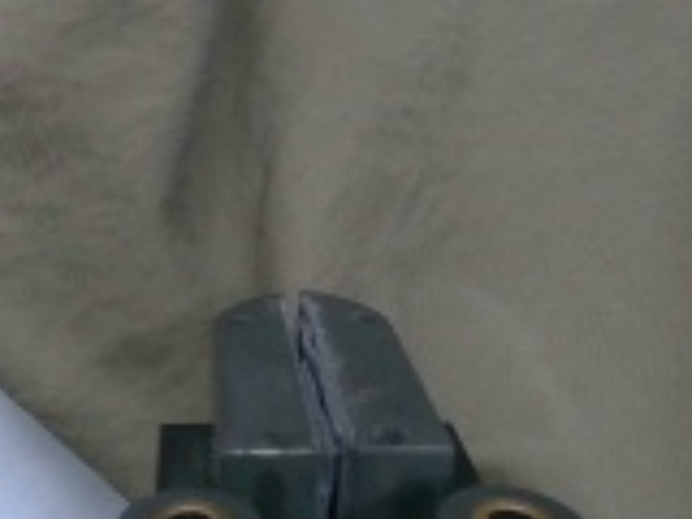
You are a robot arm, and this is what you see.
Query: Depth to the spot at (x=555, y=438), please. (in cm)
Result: Close to 14.7 centimeters.
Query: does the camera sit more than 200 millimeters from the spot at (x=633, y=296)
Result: No.
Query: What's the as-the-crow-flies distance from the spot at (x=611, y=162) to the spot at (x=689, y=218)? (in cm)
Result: roughly 1.7 centimeters
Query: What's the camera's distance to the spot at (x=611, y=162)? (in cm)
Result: Roughly 18.1 centimeters.
